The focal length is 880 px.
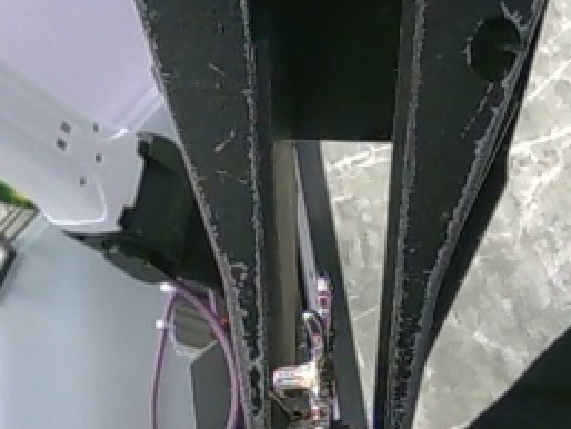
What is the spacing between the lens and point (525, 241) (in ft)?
1.607

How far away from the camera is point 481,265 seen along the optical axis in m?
0.509

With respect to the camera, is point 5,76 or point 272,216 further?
point 5,76

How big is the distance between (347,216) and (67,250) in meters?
0.446

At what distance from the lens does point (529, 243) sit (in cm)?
48.7

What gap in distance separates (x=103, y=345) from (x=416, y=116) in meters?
0.733

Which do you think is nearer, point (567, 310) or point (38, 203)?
point (567, 310)

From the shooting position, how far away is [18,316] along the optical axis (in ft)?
3.326

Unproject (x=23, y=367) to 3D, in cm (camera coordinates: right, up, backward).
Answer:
(-28.3, -16.7, -95.4)

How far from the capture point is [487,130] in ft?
0.436

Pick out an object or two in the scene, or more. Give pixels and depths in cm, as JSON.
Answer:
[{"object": "tiny sparkly brooch", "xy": [309, 378], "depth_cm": 13.8}]

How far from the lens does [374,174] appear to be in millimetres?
616

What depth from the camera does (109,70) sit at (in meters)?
0.919

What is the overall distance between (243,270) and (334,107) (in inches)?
1.82

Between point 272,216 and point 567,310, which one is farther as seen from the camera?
point 567,310

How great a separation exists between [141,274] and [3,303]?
0.508 meters

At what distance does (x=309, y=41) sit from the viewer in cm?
15.9

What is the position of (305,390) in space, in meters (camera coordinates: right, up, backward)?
(0.003, -0.028, -0.139)
